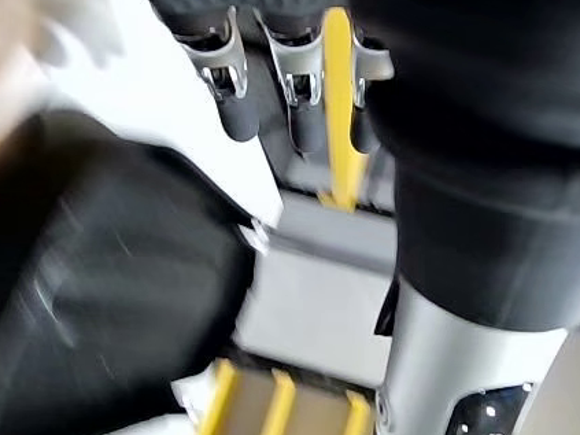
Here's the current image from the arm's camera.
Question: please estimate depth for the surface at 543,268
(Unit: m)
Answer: Roughly 0.056 m

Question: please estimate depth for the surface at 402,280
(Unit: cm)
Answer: Roughly 9.0 cm

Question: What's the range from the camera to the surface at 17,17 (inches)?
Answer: Roughly 6.7 in

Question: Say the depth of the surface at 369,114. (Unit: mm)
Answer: Roughly 75 mm

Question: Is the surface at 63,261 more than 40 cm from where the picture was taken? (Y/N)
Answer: N

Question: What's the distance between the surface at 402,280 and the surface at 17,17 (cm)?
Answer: Roughly 16.9 cm

